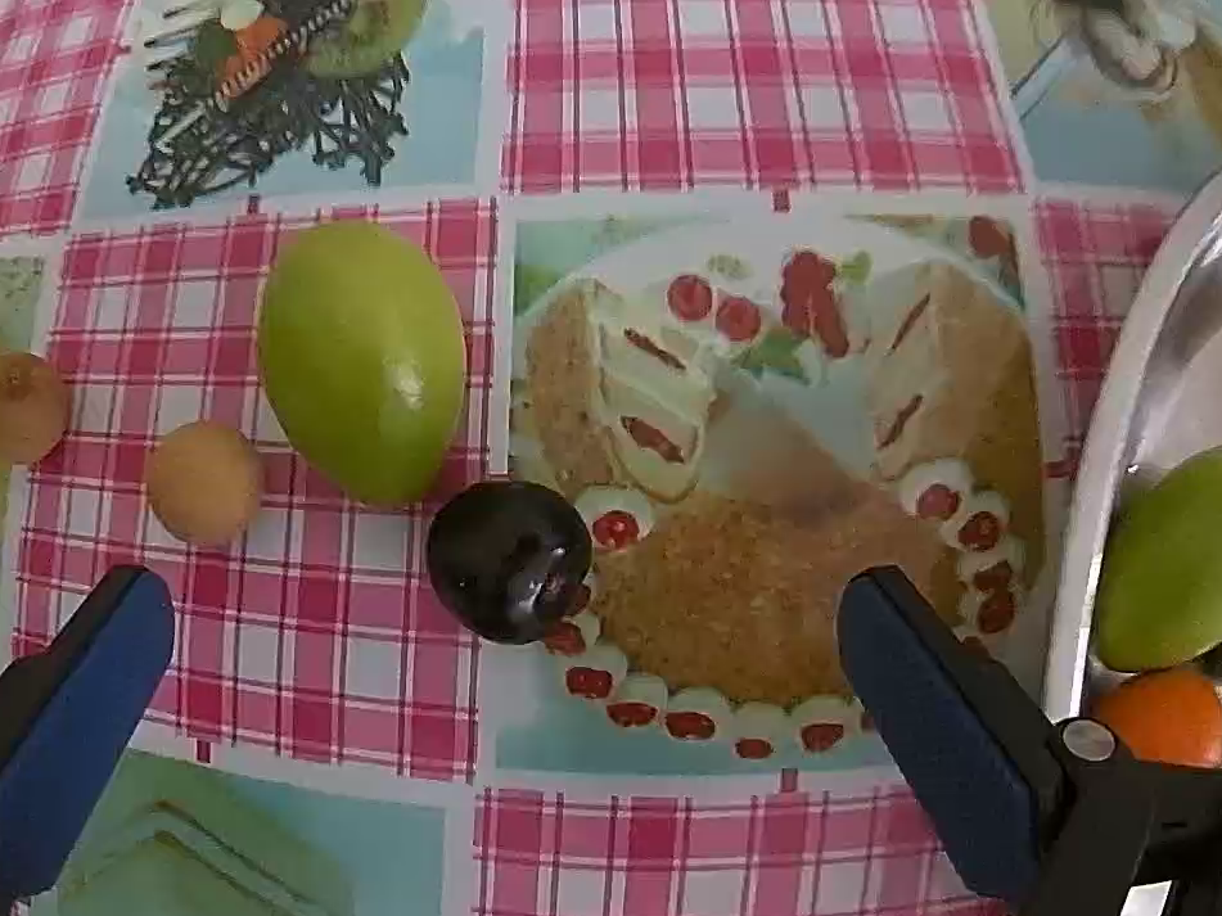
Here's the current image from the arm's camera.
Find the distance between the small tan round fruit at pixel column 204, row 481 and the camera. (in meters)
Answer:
It's roughly 0.147 meters from the lens.
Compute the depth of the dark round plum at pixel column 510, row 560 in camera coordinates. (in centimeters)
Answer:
13.0 centimeters or so.
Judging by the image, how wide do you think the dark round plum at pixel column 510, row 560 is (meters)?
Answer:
0.030 meters wide.
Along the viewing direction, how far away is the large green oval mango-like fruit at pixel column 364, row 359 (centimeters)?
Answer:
It's about 13.4 centimeters away.
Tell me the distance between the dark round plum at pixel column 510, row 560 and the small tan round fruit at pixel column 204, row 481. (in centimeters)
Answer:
~6.3 centimeters
